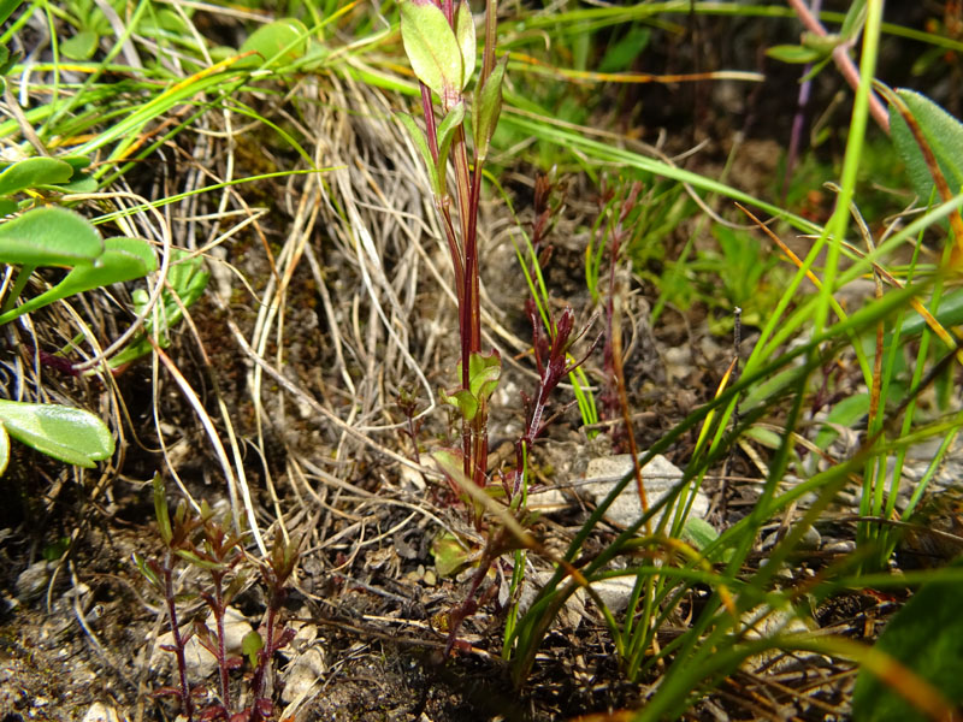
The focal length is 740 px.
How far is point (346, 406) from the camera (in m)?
0.148
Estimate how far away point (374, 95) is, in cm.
17.8
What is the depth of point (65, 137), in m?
0.140
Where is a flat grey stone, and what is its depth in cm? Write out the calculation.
Location: (630, 493)
Edges: (585, 480), (708, 498)
Apparent size = √((708 - 585)² + (498 - 480)²) = 124 px
Physical size ≈ 2.2 cm
Depth = focal length · physical size / apparent size = 740 · 2.2 / 124 = 13.1 cm
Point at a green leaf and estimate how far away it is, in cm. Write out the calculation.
Location: (170, 308)
Edges: (118, 367), (200, 256)
Apparent size = √((200 - 118)² + (367 - 256)²) = 138 px
Physical size ≈ 2.5 cm
Depth = focal length · physical size / apparent size = 740 · 2.5 / 138 = 13.4 cm
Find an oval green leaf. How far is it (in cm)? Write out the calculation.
Location: (111, 266)
Edges: (55, 290), (151, 249)
Apparent size = √((151 - 55)² + (290 - 249)²) = 104 px
Physical size ≈ 1.5 cm
Depth = focal length · physical size / apparent size = 740 · 1.5 / 104 = 10.7 cm
